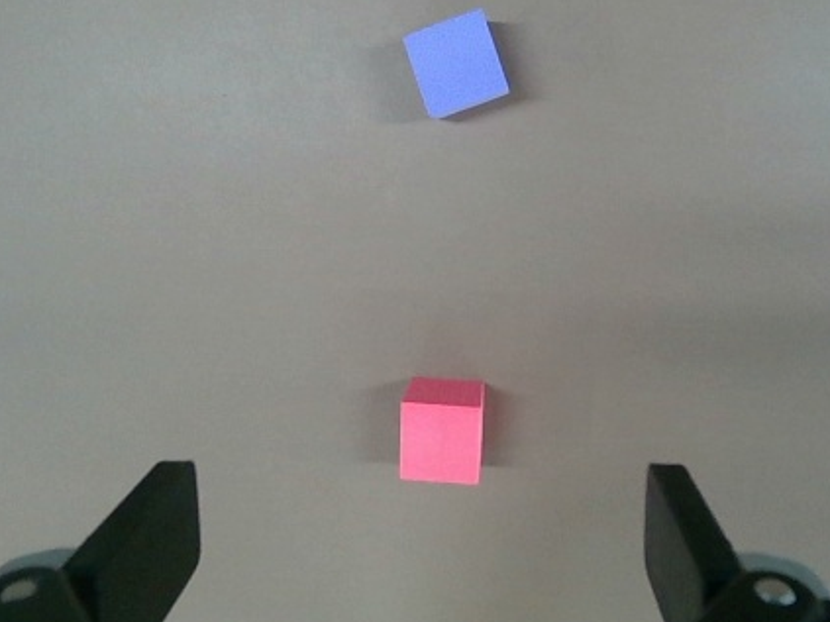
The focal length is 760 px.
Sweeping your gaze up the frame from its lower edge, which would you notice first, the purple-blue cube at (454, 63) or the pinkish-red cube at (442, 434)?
the pinkish-red cube

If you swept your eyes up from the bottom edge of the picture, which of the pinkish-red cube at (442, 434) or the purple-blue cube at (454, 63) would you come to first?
the pinkish-red cube

